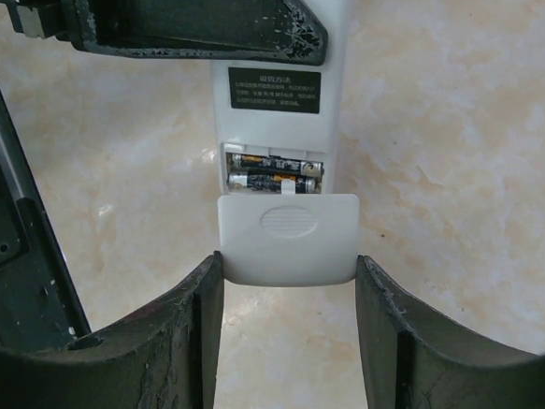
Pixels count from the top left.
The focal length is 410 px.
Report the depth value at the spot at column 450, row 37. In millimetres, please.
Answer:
349
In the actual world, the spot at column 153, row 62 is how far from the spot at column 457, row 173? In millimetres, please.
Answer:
291
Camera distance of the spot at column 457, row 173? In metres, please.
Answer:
0.325
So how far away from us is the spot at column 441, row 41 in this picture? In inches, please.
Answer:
13.8
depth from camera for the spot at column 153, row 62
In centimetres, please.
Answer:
38.6
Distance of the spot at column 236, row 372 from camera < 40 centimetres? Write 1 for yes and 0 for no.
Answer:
1
